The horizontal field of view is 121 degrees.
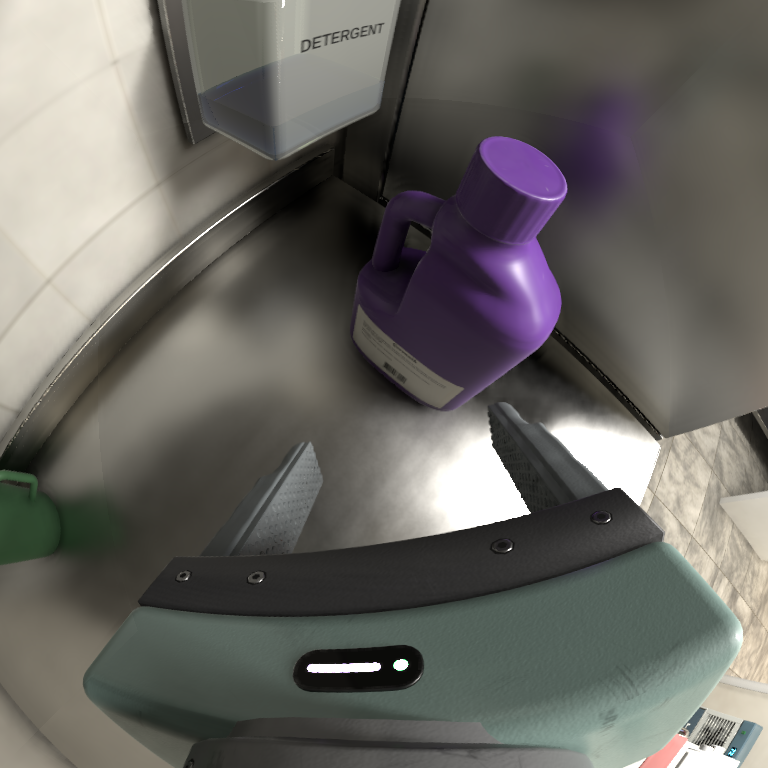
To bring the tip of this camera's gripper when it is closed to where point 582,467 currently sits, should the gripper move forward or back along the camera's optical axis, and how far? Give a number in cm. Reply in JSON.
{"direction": "back", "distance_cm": 8.7}

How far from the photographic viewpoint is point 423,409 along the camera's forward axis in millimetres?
417

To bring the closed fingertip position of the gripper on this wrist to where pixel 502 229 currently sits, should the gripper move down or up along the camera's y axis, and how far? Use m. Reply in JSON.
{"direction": "up", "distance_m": 0.118}

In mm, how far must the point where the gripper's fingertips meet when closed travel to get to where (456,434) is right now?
245

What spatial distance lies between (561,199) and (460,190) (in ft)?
0.20

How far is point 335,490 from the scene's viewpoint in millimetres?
374

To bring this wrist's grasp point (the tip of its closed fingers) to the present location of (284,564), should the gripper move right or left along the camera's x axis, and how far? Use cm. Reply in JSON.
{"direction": "left", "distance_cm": 3.1}

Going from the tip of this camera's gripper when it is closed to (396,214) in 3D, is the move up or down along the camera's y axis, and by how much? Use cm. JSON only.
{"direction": "up", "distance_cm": 15.7}

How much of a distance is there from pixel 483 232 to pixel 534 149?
0.07 m

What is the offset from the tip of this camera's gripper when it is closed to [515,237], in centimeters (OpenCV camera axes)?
(6.6, -11.6, 0.6)

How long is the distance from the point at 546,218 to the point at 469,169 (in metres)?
0.05

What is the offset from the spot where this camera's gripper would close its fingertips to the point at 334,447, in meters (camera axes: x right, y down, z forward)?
(-0.063, 0.037, 0.205)

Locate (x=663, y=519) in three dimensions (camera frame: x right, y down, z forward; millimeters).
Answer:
(1425, 691, 1386)

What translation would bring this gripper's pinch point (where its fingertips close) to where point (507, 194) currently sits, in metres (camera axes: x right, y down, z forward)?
(0.054, -0.129, -0.020)

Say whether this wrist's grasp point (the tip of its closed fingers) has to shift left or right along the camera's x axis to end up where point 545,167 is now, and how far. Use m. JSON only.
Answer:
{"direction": "right", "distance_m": 0.084}

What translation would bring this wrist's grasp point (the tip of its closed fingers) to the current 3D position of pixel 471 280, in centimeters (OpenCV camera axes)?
(4.7, -9.8, 4.1)

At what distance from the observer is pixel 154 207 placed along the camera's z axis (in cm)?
30.5

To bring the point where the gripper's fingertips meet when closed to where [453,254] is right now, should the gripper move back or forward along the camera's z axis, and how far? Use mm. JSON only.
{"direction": "forward", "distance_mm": 32}

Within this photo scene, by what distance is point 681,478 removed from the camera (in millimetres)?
1475

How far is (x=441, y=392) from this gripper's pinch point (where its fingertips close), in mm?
183
